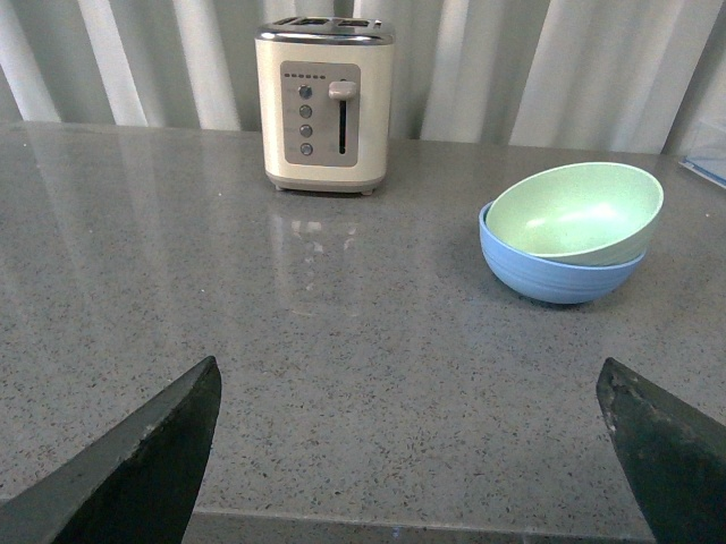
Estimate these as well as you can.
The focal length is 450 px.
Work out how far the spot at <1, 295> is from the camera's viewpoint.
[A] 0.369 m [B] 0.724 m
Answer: [A]
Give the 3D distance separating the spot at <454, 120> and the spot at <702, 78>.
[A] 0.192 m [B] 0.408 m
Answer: [B]
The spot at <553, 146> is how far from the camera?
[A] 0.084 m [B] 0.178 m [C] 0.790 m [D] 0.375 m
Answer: [C]
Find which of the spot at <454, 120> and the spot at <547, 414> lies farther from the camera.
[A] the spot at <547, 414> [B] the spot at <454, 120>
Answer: [B]
